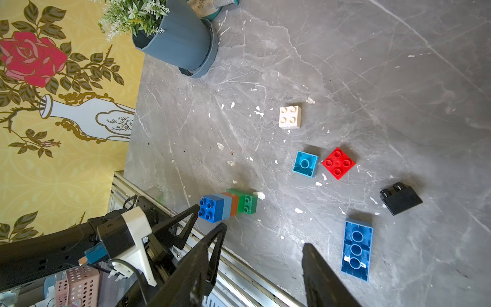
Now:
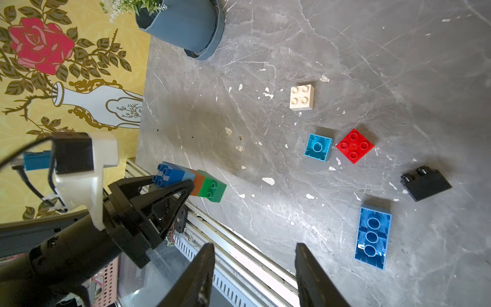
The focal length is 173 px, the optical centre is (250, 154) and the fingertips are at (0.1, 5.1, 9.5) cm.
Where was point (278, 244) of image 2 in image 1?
[269, 259]
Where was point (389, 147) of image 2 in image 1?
[369, 165]
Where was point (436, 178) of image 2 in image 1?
[410, 194]
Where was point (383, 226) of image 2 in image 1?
[366, 239]
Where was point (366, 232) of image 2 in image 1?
[351, 244]
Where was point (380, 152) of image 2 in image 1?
[361, 169]
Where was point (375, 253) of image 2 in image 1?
[359, 266]
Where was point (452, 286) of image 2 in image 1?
[429, 295]
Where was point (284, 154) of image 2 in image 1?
[274, 170]
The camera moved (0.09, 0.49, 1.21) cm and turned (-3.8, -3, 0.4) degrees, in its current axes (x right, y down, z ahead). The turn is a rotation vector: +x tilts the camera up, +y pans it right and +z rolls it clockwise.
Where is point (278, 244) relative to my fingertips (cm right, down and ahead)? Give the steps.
Match in image 1: (269, 259)
Lens distortion: small
Corrected for the turn = (269, 259) rotated by (3.8, 3, -0.4) degrees = (278, 244)
Shift in x = 278 - 278 = 0 px, too small to triangulate
Depth by eye ≈ 30.4 cm
Right of the camera ≈ 4.9 cm
Down from the camera ≈ 14.8 cm
Offset = (right, down, depth) - fingertips = (4.9, 14.8, 30.4) - (0.1, 5.1, 9.5) = (4.8, 9.7, 20.9) cm
Between the fingers? no
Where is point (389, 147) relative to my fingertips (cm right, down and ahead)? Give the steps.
Match in image 1: (369, 165)
Lens distortion: small
Corrected for the turn = (369, 165) rotated by (3.8, 3, -0.4) degrees = (383, 153)
Shift in x = 383 - 389 = -6 px, too small to triangulate
Depth by eye ≈ 22.2 cm
Right of the camera ≈ 17.7 cm
Down from the camera ≈ -0.8 cm
Offset = (right, down, depth) - fingertips = (17.7, -0.8, 22.2) - (0.1, 5.1, 9.5) = (17.6, -5.9, 12.7) cm
Between the fingers? no
